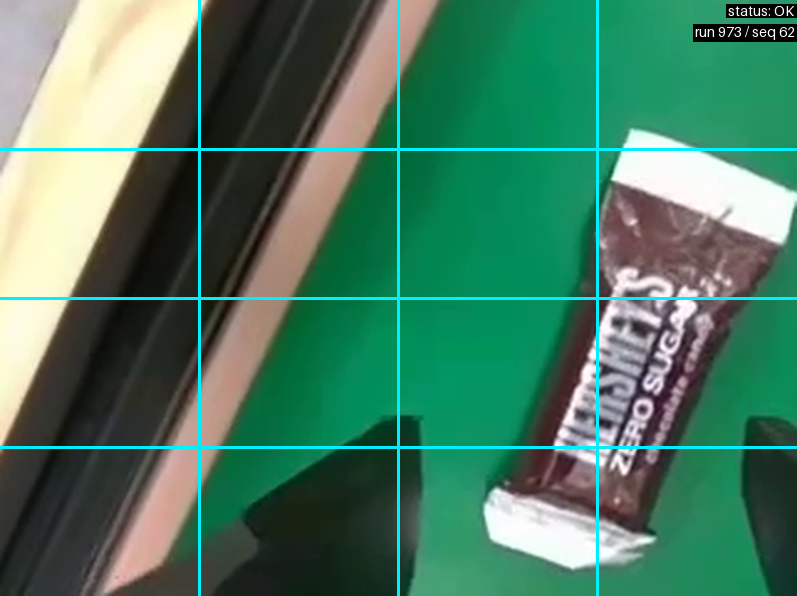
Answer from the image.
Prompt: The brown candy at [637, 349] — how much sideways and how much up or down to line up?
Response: 10 millimetres to the right; 4 millimetres up

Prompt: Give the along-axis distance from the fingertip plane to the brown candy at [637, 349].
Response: 30 millimetres

